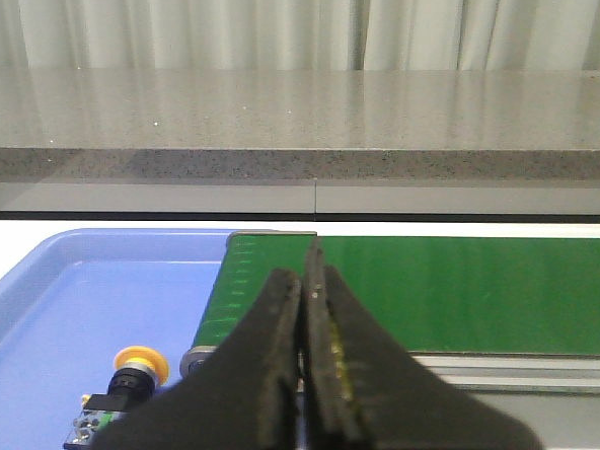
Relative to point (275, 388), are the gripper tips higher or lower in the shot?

higher

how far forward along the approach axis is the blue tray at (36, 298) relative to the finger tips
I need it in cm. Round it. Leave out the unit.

29

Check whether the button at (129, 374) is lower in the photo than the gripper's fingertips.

yes

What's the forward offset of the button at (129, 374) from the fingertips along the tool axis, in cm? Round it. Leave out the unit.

17

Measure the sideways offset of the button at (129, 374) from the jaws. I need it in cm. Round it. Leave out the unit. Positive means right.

-11

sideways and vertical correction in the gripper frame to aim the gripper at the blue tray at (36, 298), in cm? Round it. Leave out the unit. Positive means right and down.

-23, 18

